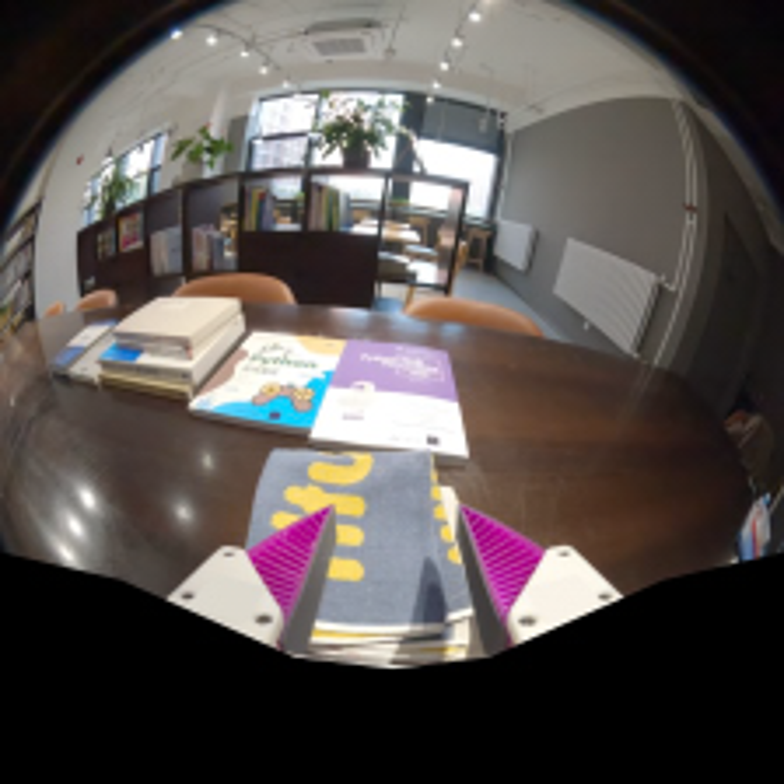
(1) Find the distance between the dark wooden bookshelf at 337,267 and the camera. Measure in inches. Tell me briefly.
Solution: 54.2in from the camera.
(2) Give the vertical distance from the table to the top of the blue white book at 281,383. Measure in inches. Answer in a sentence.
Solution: Its top is 0.6in up.
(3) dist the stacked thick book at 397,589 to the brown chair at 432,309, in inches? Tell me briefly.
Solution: Around 26.8in, point to point.
